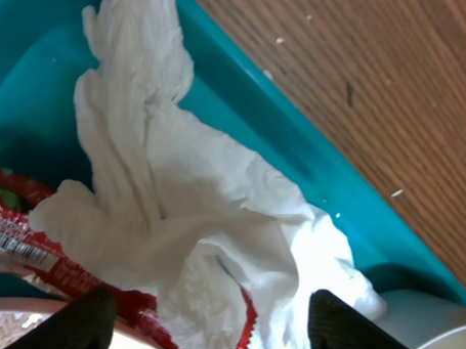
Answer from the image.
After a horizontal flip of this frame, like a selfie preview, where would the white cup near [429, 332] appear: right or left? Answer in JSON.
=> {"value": "left"}
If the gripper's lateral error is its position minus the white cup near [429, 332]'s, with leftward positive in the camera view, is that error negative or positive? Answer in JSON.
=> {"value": "positive"}
